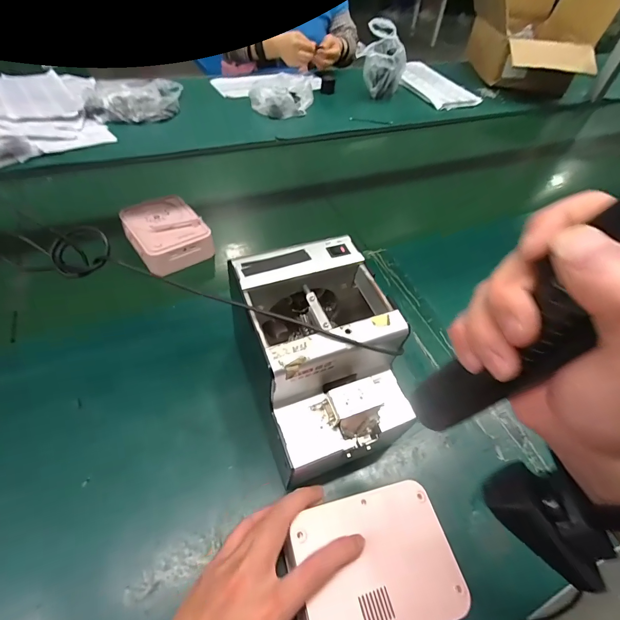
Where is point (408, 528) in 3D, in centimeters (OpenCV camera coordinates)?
(8.1, 18.1, 29.6)

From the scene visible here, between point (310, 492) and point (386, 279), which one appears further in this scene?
point (386, 279)

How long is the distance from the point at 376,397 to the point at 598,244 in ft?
0.716

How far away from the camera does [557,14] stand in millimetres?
1220

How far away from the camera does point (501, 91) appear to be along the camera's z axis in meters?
1.112

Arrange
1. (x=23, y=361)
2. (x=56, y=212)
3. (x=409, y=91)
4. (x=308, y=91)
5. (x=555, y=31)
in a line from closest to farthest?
(x=23, y=361), (x=56, y=212), (x=308, y=91), (x=409, y=91), (x=555, y=31)

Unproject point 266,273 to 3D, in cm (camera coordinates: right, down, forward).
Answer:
(-4.0, -3.3, 32.1)

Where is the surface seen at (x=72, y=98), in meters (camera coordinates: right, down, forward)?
(-0.537, -0.477, 0.805)

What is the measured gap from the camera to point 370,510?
0.975 ft

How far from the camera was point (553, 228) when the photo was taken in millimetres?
152

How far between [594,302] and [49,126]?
91.4 centimetres

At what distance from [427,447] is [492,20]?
1.402 metres

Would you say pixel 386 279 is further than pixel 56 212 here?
No

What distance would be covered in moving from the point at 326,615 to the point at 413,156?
4.363 ft

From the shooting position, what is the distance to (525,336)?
6.06 inches

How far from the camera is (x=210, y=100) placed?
2.914 feet

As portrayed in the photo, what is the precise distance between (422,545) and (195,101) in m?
0.984

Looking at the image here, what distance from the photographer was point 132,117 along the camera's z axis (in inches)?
30.53

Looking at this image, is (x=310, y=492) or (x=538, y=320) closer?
(x=538, y=320)

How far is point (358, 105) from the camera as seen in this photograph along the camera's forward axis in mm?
1033

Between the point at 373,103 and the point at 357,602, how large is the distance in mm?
1129

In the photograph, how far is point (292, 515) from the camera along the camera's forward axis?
28.3cm

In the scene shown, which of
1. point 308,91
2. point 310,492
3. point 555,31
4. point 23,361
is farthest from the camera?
point 555,31
